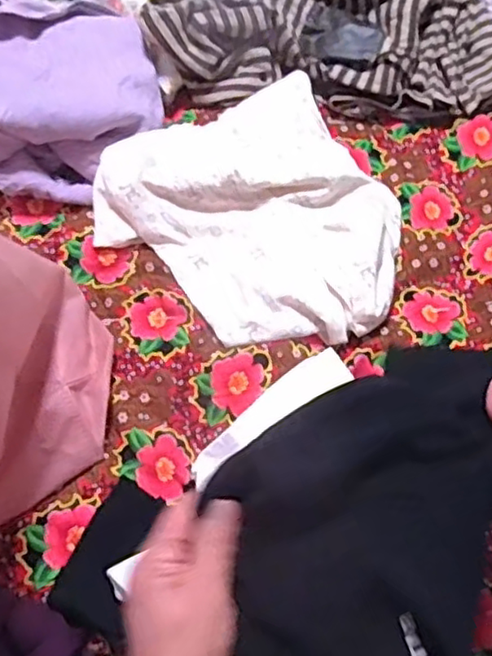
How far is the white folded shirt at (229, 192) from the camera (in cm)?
71.9
